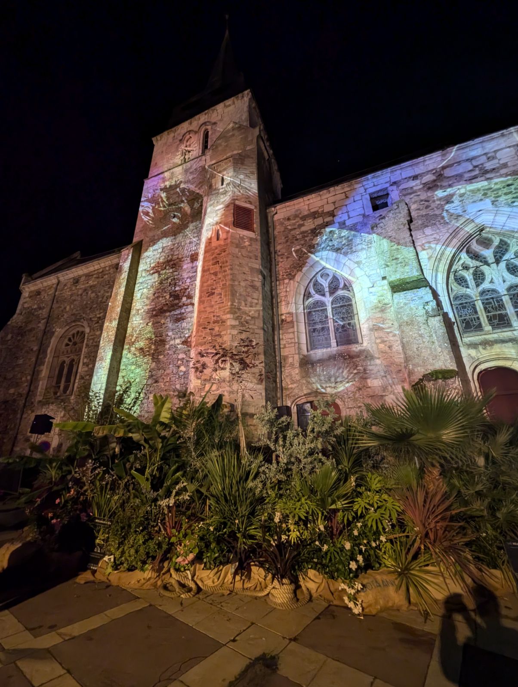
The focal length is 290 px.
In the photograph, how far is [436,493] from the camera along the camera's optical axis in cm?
331

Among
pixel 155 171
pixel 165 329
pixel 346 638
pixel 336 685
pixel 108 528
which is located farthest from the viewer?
pixel 155 171

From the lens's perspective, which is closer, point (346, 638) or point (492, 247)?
point (346, 638)

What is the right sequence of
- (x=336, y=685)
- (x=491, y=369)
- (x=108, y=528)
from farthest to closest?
(x=491, y=369), (x=108, y=528), (x=336, y=685)

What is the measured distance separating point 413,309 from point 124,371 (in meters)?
9.62

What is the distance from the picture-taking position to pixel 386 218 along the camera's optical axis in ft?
29.3

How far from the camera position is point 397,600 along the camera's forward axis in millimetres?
3023

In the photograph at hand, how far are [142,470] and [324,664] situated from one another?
3.54 metres

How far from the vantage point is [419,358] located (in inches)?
284

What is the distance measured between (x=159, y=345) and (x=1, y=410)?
8572mm

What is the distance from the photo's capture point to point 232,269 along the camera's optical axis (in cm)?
912

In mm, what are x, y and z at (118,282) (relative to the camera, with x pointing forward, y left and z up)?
(11703, 5740, 2514)

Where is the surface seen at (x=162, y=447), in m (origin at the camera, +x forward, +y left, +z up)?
(4.72, 1.59, -1.71)

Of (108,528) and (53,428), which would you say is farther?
(53,428)

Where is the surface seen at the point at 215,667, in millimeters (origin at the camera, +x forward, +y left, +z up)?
(2201, 332, -2490)

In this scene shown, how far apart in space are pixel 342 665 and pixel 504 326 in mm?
8351

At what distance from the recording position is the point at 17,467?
5.86 m

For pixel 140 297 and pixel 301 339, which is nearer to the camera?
pixel 301 339

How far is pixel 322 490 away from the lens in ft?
12.0

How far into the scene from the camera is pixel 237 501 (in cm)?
377

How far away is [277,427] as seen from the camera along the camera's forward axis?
4832 mm

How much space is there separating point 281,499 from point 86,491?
314 centimetres

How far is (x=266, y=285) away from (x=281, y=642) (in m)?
8.75
